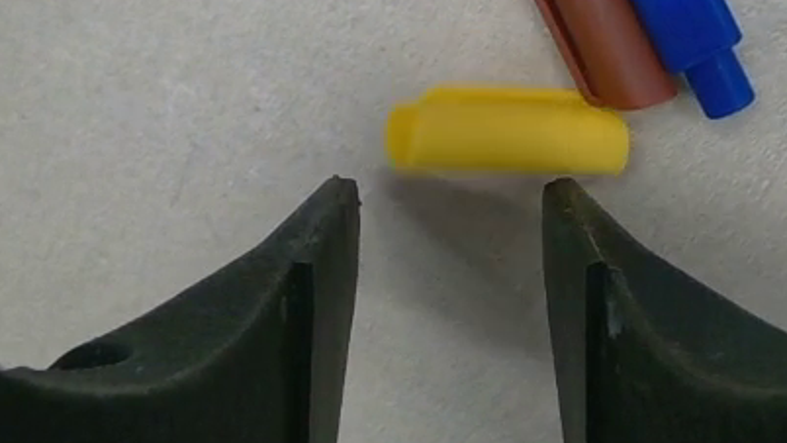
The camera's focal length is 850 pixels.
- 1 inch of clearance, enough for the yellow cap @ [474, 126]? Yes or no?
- yes
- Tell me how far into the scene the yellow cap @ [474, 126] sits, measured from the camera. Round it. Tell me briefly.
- Approximately 6 inches.
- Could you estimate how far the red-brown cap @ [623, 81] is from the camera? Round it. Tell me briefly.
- About 6 inches from the camera.
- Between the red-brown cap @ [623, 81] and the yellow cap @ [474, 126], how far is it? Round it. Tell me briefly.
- That's roughly 1 inch.
